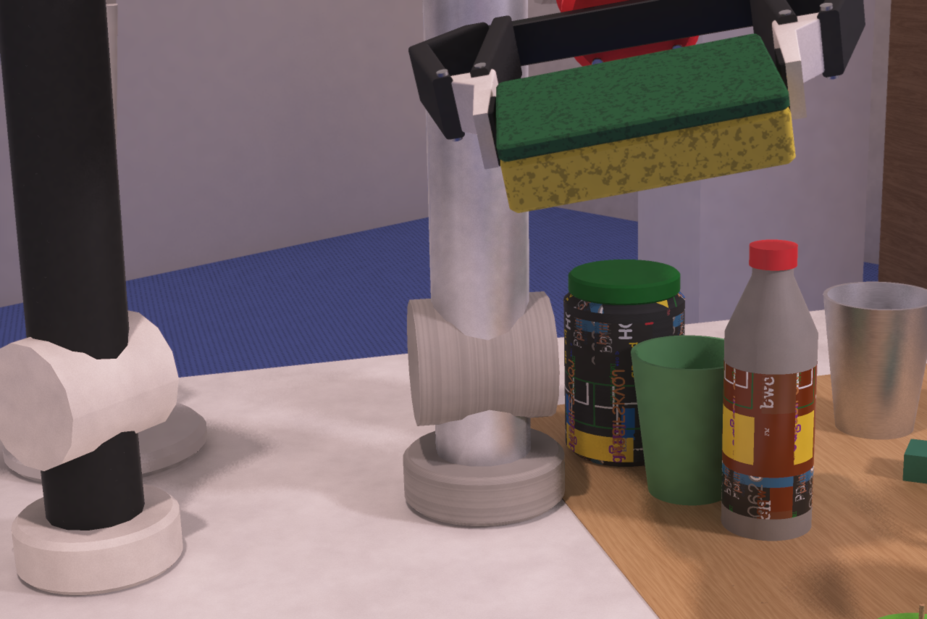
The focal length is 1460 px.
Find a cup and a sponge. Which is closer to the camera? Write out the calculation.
Cup: pixel (876, 356), depth ≈ 108.4 cm
Sponge: pixel (642, 123), depth ≈ 48.1 cm
Depths: 48.1 < 108.4
Answer: sponge
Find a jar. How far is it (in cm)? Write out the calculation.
Location: (604, 346)
Opposite edges: (624, 259), (624, 466)
Span in the image = 466 - 259 = 207 px
True span ≈ 15.4 cm
Depth = focal length · true span / span in the image = 1460 · 15.4 / 207 = 108.6 cm
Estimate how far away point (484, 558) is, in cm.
93.0
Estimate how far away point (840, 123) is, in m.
3.47
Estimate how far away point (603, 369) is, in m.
1.05
